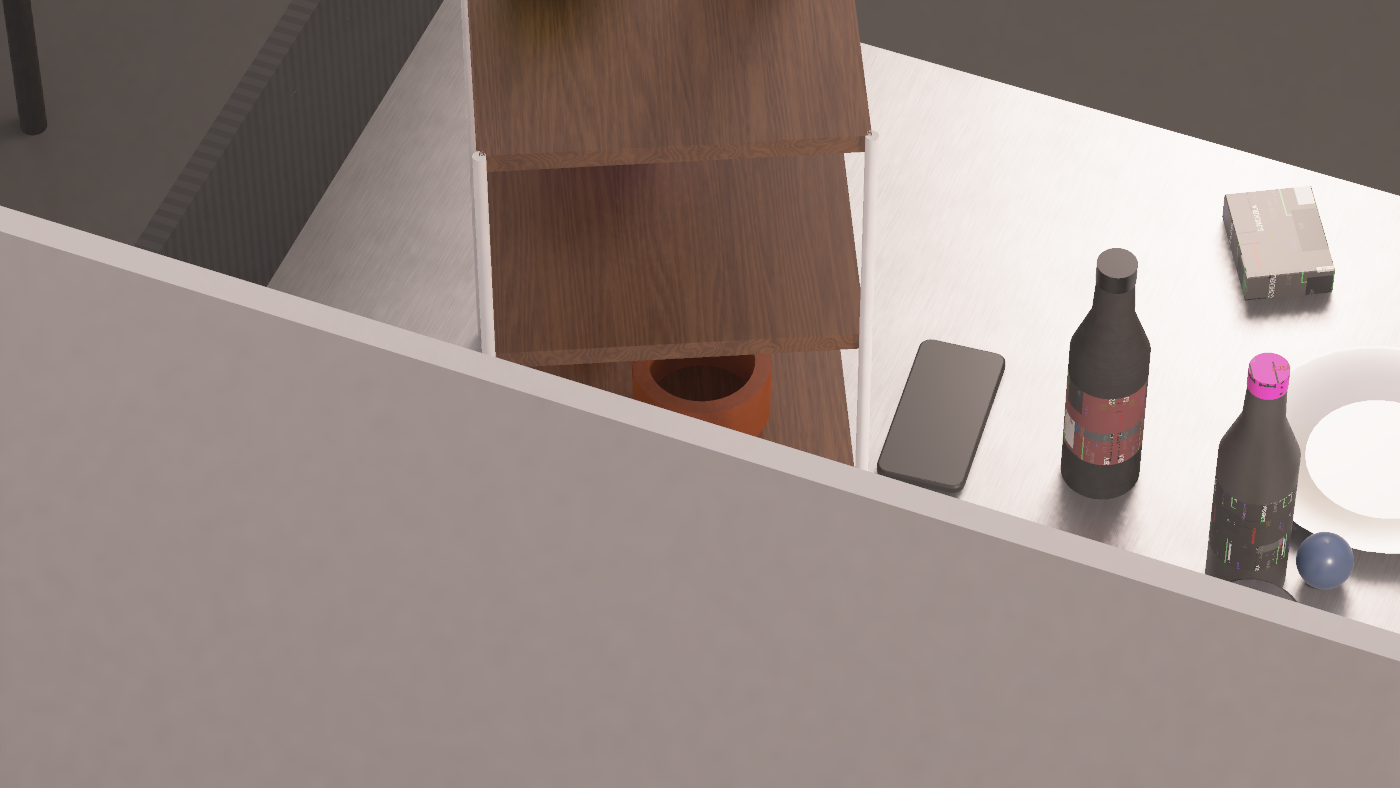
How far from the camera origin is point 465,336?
414.6 centimetres

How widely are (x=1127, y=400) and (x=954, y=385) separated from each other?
7.46 inches

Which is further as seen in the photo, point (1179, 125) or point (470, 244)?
point (1179, 125)

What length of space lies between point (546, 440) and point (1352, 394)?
3.089ft

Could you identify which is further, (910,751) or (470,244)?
(470,244)

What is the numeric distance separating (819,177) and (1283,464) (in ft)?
1.387

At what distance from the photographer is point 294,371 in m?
3.417

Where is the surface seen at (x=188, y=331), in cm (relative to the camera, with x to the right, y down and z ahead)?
(-32.7, -4.0, 343.1)

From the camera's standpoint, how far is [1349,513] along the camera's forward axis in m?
4.020

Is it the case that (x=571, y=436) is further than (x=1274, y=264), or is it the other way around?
(x=1274, y=264)

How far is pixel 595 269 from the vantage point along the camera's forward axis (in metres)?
3.651

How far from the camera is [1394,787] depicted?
3.288 m

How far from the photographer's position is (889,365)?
4.126 metres

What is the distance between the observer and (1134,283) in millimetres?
3887

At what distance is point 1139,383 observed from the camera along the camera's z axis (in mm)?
3950

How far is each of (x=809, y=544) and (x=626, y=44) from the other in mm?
389

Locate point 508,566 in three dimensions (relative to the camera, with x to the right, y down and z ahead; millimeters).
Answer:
(-124, 112, 3480)
